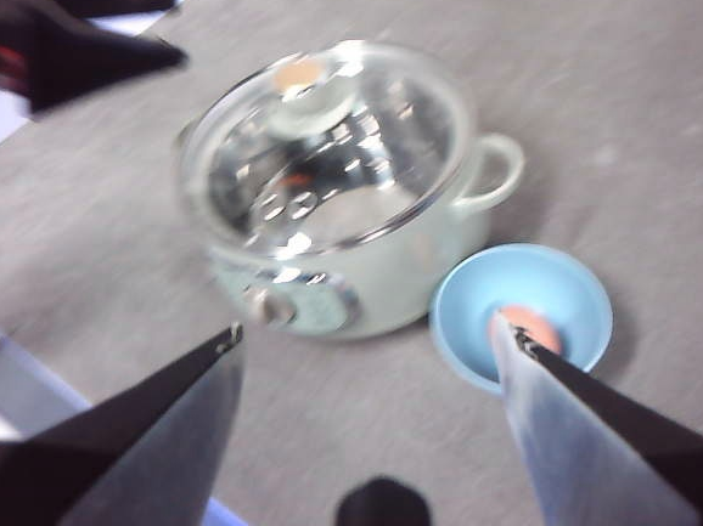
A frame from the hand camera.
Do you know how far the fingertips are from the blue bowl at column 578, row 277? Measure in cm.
30.5 centimetres
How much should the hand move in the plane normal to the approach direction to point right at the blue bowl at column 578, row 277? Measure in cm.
14.9 centimetres right; 10.3 centimetres down
